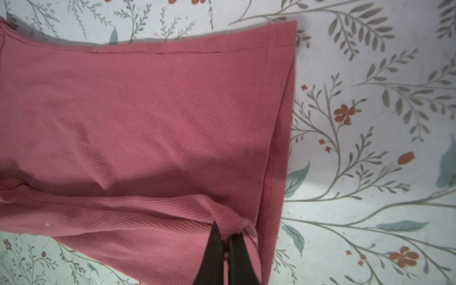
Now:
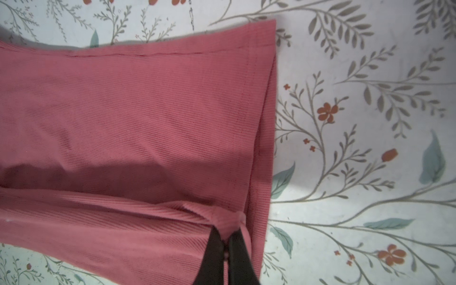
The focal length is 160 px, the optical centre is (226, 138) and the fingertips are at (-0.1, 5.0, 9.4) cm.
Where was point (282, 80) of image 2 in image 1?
[299, 81]
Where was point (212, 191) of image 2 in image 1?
[227, 188]
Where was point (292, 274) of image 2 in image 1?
[303, 271]
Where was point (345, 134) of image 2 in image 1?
[361, 136]
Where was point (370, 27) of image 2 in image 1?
[392, 30]
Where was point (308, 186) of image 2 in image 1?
[322, 186]
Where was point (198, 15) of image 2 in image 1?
[217, 15]
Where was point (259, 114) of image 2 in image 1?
[276, 113]
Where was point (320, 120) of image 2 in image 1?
[337, 121]
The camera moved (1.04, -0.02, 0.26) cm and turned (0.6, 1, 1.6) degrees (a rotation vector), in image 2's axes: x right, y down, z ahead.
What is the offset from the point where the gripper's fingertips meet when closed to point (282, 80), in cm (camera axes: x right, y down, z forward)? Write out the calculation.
In image 1: (299, 81)
Lens distortion: small
Corrected for the turn = (299, 81) rotated by (-0.6, -1, -1.6) degrees = (294, 81)
Disparity in x = 294 - 282 = 12 px
Pixels from centre = 294 - 226 = 68 px
Depth = (focal length × move right - pixels from centre × move ahead) / disparity = (160 × 1.04 - 68 × 0.26) / 12 = (166.4 - 17.68) / 12 = 148.72 / 12 = 12.4 cm
Right of the camera ≈ 4.3 cm
Down from the camera ≈ -4.2 cm
From the fingertips = (right, down, depth) - fingertips = (4.3, -4.2, 12.4) - (-0.1, 5.0, 9.4) = (4.4, -9.2, 3.0) cm
Between the fingers? no
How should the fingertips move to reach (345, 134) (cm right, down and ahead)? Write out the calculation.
In image 1: (361, 136)
Lens distortion: small
Corrected for the turn = (361, 136) rotated by (-0.6, -1, -1.6) degrees = (356, 134)
Disparity in x = 356 - 345 = 11 px
Pixels from centre = 356 - 226 = 130 px
Depth = (focal length × move right - pixels from centre × move ahead) / disparity = (160 × 1.04 - 130 × 0.26) / 11 = (166.4 - 33.8) / 11 = 132.6 / 11 = 12.1 cm
Right of the camera = (x - centre x) × depth / focal length = (345 - 226) × 12.1 / 160 = 9.0 cm
Down from the camera = (y - centre y) × depth / focal length = (134 - 138) × 12.1 / 160 = -0.3 cm
From the fingertips = (right, down, depth) - fingertips = (9.0, -0.3, 12.1) - (-0.1, 5.0, 9.4) = (9.1, -5.3, 2.7) cm
Between the fingers? no
